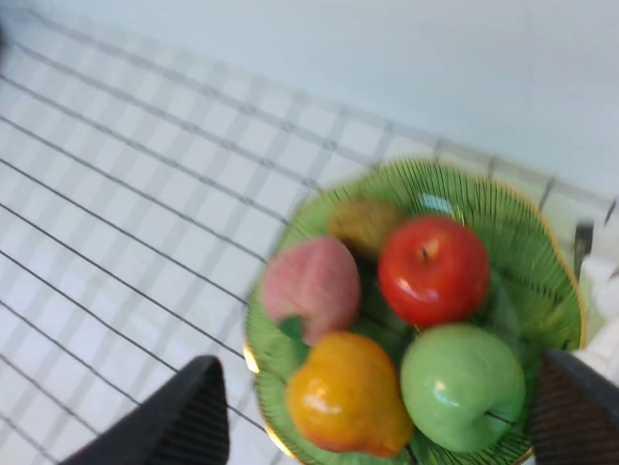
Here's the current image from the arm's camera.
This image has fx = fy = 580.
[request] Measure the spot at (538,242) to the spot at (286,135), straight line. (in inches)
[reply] Approximately 9.7 in.
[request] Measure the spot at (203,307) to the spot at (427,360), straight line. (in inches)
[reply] Approximately 9.3 in.
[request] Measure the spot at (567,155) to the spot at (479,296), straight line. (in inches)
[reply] Approximately 5.3 in.
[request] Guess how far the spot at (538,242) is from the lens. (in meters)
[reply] Somewhere near 0.410 m.
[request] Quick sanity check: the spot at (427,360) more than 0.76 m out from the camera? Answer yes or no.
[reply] No.
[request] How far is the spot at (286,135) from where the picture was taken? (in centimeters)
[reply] Roughly 53.9 cm from the viewpoint.
